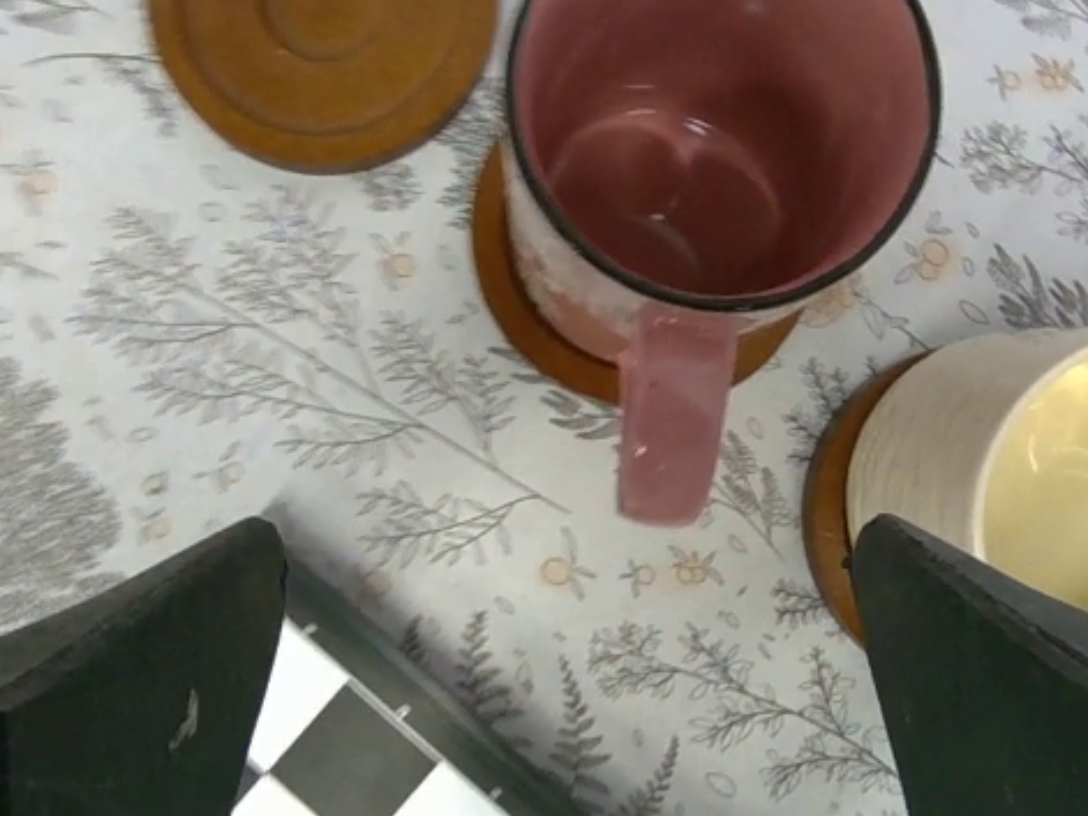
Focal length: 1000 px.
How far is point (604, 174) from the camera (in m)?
0.309
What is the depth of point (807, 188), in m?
0.280
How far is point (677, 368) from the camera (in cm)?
19.6
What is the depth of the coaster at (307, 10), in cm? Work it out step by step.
Real span ≈ 10.7 cm
Edge pixels: (151, 10), (495, 10)
Span in pixels = 495 - 151 = 344 px
Depth = focal length × real span / span in pixels = 1000 × 10.7 / 344 = 31.1 cm
